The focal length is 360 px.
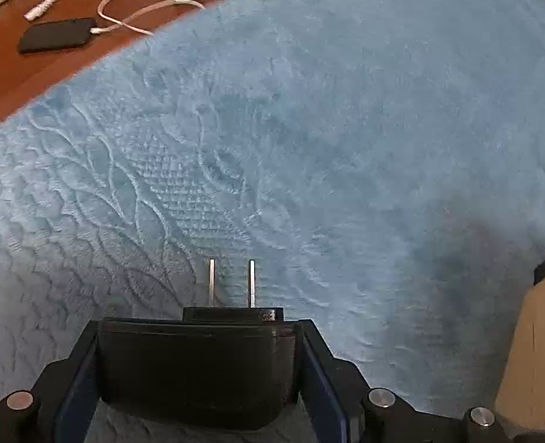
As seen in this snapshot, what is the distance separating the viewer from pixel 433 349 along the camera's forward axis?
0.462 ft

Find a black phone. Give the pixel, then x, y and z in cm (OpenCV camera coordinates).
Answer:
(54, 35), at (-38.6, -35.9, 52.3)

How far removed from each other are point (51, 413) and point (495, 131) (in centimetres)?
24.1

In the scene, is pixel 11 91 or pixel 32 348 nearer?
pixel 32 348

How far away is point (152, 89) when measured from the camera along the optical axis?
0.160 meters

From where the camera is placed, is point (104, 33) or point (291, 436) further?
point (104, 33)

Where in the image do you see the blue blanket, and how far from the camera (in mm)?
(315, 135), 163 mm

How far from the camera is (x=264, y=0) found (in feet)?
0.625

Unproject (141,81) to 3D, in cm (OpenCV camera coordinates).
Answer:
(-6.2, -7.0, 16.1)

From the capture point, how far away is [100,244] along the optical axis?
135 millimetres

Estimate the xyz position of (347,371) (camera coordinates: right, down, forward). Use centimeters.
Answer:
(2.1, 3.9, 9.0)

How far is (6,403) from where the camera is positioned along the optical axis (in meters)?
0.057

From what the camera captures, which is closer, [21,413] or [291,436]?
[21,413]

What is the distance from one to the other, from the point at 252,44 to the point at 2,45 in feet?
2.227

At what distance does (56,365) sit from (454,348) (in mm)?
155

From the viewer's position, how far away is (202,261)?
13.9 cm

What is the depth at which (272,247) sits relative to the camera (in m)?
0.144

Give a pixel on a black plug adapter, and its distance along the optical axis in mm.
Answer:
(197,381), 92 mm

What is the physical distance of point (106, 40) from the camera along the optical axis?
1.749ft

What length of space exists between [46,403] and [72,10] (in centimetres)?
75.1
